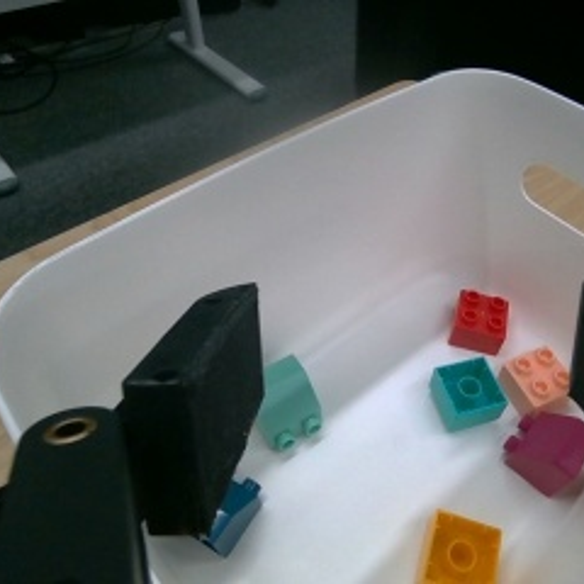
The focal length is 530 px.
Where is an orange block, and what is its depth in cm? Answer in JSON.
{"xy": [534, 373], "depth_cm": 30.2}
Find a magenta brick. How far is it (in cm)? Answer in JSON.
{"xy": [548, 448], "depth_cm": 26.4}
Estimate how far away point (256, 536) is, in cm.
25.3
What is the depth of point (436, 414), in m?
0.304
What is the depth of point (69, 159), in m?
1.413
